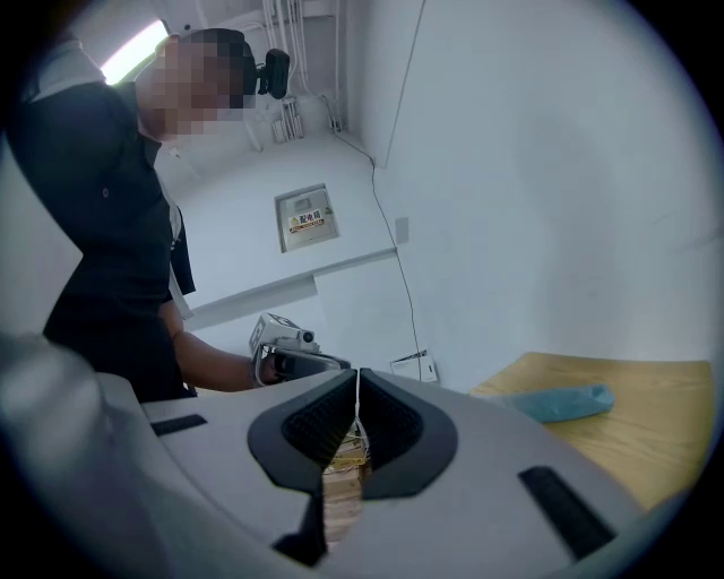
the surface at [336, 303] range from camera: 1.2 metres
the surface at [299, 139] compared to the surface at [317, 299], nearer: the surface at [317, 299]
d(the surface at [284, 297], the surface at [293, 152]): 1.4 metres
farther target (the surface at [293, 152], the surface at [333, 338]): the surface at [293, 152]
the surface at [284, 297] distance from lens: 1.2 metres
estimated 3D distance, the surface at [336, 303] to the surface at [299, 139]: 1.8 metres
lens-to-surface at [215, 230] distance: 1.2 metres
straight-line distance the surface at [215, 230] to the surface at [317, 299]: 1.2 metres
